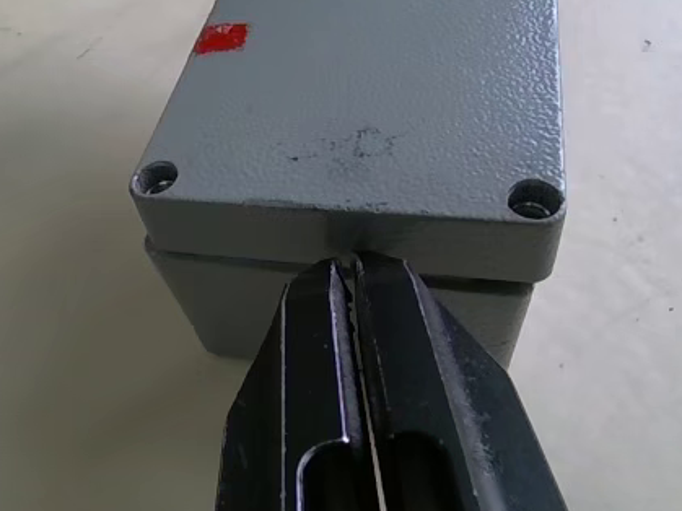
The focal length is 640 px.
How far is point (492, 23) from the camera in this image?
4.64 inches

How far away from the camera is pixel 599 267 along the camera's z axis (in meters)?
0.17

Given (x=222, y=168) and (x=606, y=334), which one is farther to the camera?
(x=606, y=334)

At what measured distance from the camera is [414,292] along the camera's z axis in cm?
8.8

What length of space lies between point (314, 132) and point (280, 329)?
0.126 feet

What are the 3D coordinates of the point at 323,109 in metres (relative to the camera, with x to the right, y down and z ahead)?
(-0.003, -0.025, 0.111)

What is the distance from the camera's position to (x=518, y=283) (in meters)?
0.11

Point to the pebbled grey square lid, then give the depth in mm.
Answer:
(371, 101), 111 mm

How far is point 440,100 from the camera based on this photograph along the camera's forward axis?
0.355ft

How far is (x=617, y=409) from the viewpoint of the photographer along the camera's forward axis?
0.491 feet

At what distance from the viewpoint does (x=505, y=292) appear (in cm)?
11.0

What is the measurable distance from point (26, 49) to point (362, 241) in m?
0.20

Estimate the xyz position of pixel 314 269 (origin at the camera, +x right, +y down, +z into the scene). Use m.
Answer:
(-0.004, 0.002, 0.100)

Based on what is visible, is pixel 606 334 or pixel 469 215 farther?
pixel 606 334

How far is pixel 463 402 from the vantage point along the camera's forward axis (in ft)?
0.22

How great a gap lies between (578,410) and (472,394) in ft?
0.30

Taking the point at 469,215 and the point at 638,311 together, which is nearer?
the point at 469,215

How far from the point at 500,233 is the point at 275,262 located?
0.04 metres
